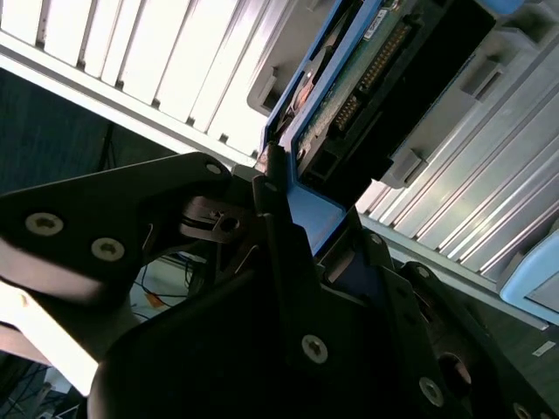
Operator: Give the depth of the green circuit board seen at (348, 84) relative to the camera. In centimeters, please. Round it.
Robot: Roughly 13 cm from the viewpoint.
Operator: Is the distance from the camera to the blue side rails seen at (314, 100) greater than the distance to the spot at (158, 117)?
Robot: No.
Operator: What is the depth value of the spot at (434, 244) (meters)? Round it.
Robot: 0.46 m or so.
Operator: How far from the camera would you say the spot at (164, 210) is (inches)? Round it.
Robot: Looks like 4 in.
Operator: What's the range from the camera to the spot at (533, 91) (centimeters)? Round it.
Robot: Approximately 35 cm.
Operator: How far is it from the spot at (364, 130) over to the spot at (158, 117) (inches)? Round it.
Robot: Around 12 in.
